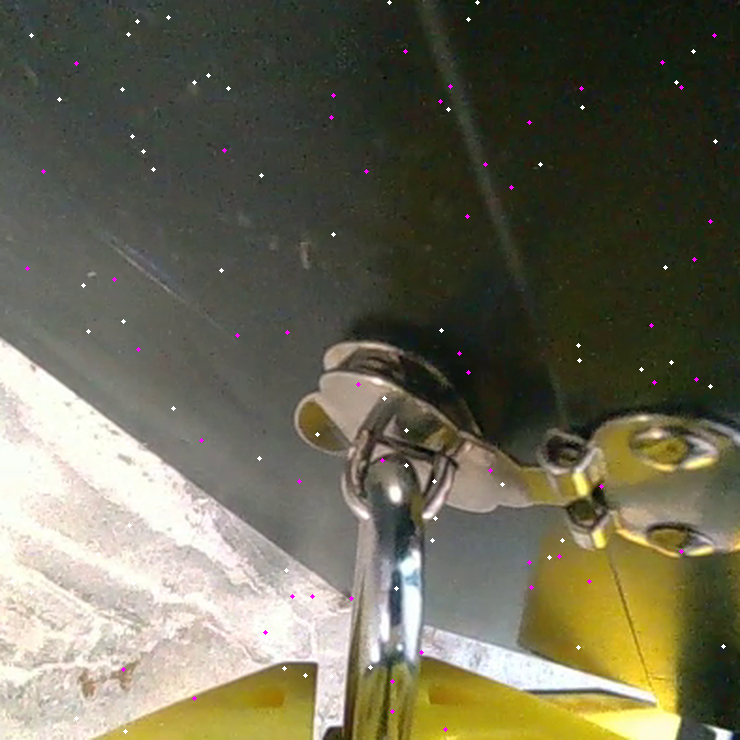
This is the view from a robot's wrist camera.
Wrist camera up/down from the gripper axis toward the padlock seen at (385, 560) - up
